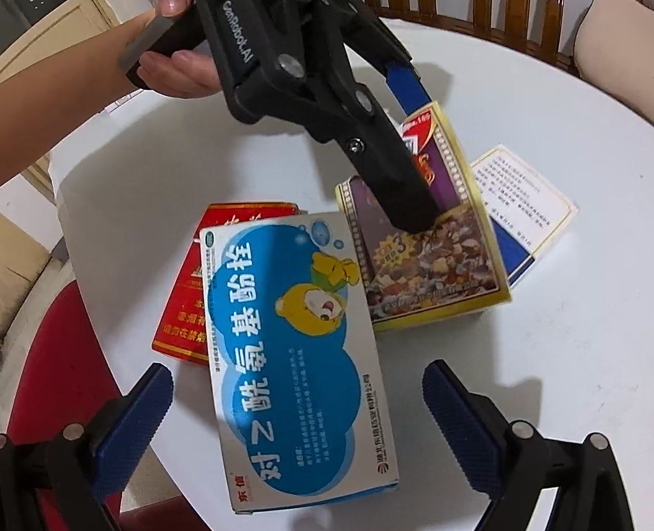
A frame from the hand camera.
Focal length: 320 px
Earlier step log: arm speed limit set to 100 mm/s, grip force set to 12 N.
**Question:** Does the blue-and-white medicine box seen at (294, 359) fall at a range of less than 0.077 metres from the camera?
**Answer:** No

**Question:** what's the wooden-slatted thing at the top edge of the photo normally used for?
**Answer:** It looks like a chair back, so it's normally for leaning against while sitting.

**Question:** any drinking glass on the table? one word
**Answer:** No

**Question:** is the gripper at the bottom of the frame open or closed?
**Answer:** It's open, with its two jaws wide apart.

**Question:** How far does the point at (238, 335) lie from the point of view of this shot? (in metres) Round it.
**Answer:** 0.10 metres

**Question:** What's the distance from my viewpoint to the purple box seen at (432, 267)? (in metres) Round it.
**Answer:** 0.11 metres

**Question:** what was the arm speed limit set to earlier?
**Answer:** The arm speed limit was set to 100 mm/s.

